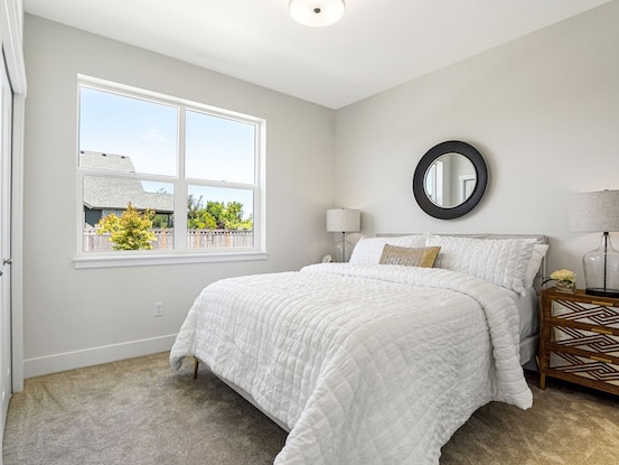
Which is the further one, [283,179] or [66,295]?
[283,179]

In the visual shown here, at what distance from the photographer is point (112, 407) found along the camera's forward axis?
2004mm

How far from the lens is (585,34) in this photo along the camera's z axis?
248 centimetres

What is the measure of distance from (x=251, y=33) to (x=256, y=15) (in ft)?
0.78

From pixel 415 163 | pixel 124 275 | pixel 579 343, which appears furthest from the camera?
pixel 415 163

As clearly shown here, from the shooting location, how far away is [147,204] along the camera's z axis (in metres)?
3.05

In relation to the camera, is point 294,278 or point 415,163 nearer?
point 294,278

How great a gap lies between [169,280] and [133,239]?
48cm

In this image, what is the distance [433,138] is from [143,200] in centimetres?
282

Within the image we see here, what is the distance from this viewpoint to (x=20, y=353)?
7.30ft

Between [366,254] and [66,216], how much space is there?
248cm

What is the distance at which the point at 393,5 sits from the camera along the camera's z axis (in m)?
2.36

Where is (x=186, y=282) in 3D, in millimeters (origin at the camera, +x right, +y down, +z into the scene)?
(-1161, 474, 3166)

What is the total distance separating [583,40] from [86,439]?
4.03 metres

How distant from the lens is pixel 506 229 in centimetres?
289

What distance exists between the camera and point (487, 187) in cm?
301

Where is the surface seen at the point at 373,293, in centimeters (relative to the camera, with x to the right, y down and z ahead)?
(36, 34, 194)

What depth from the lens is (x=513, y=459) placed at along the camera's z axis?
1570 millimetres

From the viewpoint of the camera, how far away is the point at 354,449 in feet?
3.89

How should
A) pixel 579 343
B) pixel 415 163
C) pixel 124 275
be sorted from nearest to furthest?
pixel 579 343, pixel 124 275, pixel 415 163

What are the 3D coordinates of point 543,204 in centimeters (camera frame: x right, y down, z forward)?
(183, -22, 270)

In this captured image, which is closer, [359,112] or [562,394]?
[562,394]

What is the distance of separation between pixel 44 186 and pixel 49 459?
185 cm
